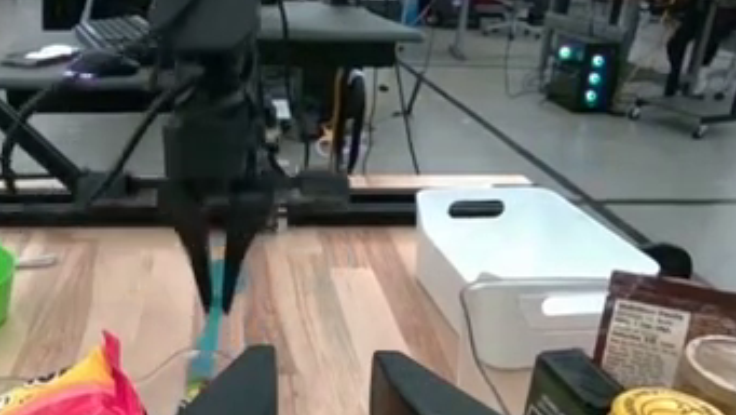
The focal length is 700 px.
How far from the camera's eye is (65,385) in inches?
11.07

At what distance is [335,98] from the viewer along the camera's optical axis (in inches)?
65.68

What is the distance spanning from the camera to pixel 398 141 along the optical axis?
401.9cm

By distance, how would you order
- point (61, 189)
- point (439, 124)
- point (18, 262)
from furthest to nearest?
point (439, 124) > point (61, 189) > point (18, 262)

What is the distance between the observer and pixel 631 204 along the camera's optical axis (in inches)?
141.07

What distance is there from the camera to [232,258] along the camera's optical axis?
0.469 metres

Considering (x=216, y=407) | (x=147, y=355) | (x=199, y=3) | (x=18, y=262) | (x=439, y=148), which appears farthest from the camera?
(x=439, y=148)

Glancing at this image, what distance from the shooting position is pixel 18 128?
693mm

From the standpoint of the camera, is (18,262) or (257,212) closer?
(257,212)

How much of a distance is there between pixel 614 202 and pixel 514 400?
3213 mm

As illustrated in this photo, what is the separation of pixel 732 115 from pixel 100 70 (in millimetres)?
4636

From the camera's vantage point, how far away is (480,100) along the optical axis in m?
5.329

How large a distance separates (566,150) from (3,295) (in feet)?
13.297

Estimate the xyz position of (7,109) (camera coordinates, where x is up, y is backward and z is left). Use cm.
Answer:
(10.4, -69.5, 37.6)

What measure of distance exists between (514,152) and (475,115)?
0.860 metres

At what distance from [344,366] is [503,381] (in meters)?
0.121

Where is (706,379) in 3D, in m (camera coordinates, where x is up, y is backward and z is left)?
(-0.085, -0.364, -0.163)

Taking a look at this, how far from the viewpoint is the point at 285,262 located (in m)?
0.704

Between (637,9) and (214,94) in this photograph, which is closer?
(214,94)

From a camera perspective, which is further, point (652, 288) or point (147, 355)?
point (147, 355)

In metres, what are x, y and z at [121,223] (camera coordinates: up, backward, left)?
(-0.017, -0.758, 0.275)

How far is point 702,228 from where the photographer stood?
3.379 m

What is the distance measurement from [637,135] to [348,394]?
4.576 metres
